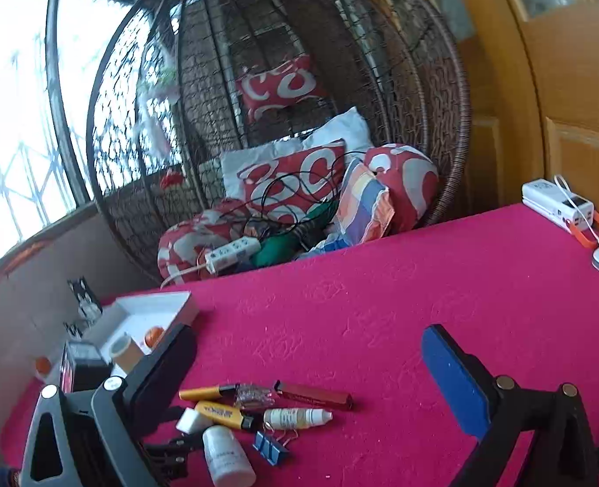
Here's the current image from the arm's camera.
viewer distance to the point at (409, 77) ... 0.605 meters
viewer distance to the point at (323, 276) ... 0.424 meters
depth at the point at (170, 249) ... 0.605 meters
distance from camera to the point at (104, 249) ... 0.727 meters
